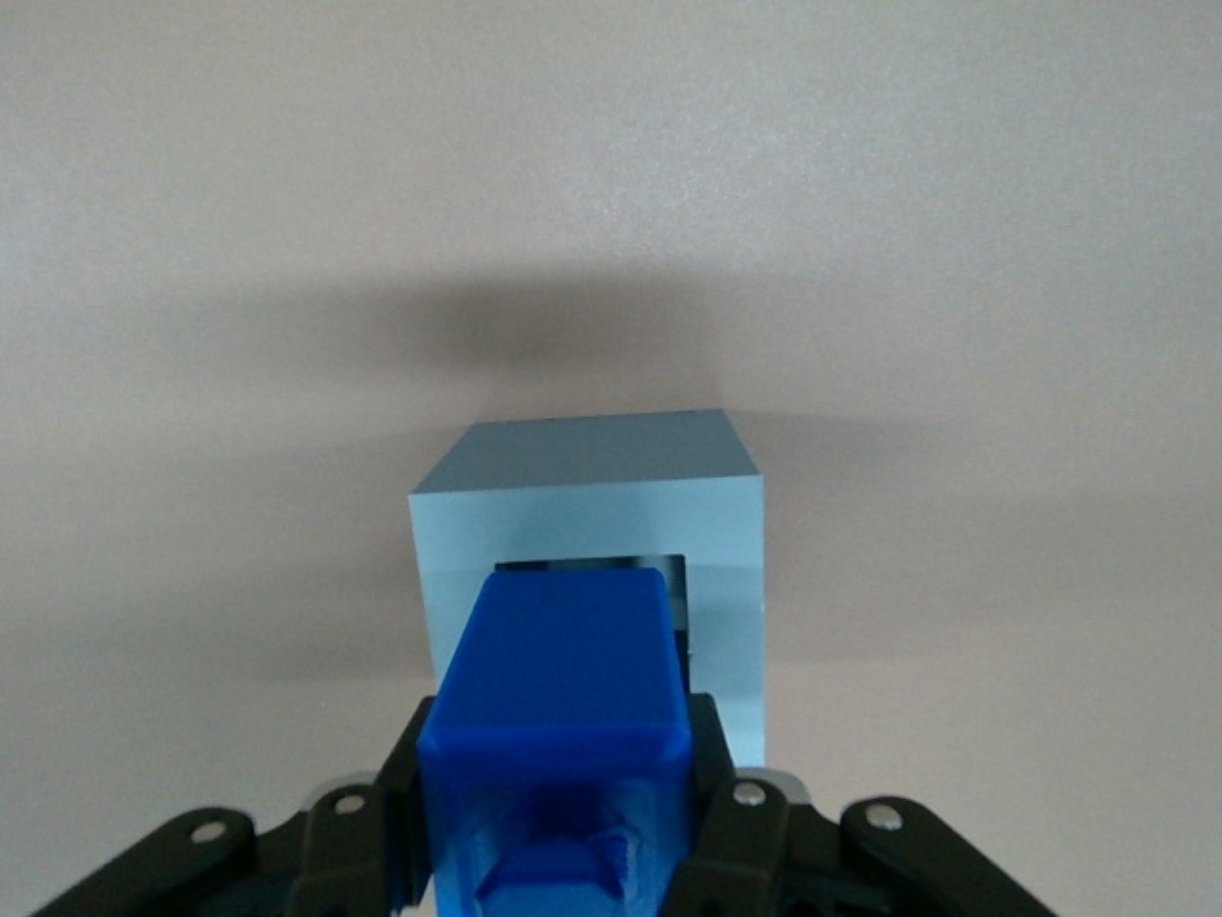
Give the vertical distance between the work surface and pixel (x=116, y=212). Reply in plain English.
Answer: It's 0.000 m up.
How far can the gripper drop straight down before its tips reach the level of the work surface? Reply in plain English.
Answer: The drop is 0.121 m.
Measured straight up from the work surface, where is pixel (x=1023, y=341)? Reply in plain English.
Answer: Its height is 0.000 m.
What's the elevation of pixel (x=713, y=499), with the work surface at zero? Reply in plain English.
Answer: Its height is 0.080 m.
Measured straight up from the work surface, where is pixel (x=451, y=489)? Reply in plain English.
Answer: Its height is 0.079 m.
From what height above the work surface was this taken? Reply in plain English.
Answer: The camera is at 0.257 m.
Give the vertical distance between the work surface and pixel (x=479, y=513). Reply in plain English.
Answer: Its height is 0.081 m.
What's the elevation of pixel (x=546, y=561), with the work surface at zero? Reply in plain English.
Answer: Its height is 0.077 m.
